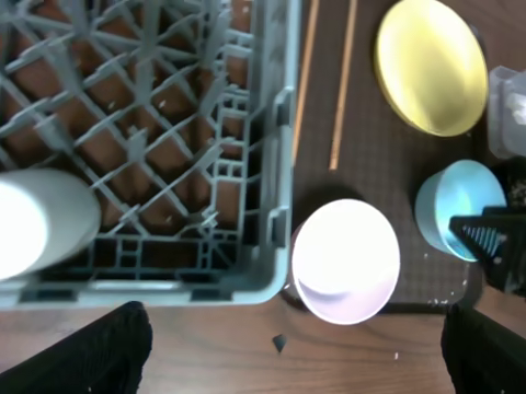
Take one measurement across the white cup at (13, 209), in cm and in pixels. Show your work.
Physical size ≈ 6.0 cm
Edges: (6, 171), (26, 273)
Size in the image = √((26 - 6)² + (273 - 171)²) = 104 px
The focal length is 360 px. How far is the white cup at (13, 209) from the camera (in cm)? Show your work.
Distance from the camera = focal length · physical size / size in the image = 360 · 6.0 / 104 = 20.8 cm
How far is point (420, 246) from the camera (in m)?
0.44
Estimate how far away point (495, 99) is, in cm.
52.0
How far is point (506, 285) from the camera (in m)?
0.28
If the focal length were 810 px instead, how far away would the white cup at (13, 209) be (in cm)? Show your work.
Distance from the camera = focal length · physical size / size in the image = 810 · 6.0 / 104 = 46.7 cm
